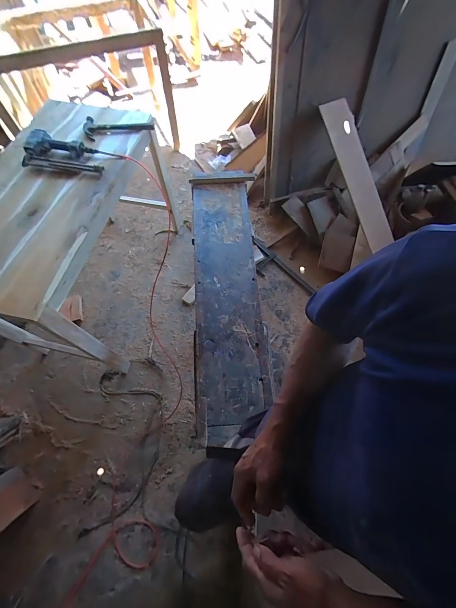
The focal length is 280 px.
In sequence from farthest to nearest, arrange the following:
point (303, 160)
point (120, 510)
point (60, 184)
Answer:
point (303, 160) → point (120, 510) → point (60, 184)

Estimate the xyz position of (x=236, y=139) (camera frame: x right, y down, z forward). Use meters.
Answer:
(0.067, -1.298, 2.189)

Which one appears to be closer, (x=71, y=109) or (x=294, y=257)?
(x=71, y=109)

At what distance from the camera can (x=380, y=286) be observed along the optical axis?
25.2 cm

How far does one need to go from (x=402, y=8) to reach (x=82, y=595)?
284.8 centimetres

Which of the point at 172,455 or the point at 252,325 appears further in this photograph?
the point at 172,455

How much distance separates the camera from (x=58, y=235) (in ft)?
3.240

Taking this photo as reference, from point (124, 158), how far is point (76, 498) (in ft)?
4.830

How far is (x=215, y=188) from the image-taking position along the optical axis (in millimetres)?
1398

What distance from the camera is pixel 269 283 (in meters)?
1.723

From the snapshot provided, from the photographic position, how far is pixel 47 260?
0.949m

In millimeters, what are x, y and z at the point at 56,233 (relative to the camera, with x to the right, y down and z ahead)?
(-609, -250, 986)

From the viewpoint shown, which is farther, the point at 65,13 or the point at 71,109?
the point at 65,13

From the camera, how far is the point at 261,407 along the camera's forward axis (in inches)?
36.48

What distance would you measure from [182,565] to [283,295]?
134.2 centimetres

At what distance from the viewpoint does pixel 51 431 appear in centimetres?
135.9

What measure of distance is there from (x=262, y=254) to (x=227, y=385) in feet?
3.443

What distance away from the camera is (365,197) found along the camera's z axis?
161.8 centimetres

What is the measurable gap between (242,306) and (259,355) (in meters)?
0.212

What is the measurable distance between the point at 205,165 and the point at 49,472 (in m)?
2.155

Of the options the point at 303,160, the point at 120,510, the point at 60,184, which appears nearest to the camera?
the point at 60,184

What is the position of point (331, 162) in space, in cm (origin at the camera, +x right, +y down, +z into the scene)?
(61.3, -83.4, 163.2)

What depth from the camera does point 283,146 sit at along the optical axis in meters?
1.600
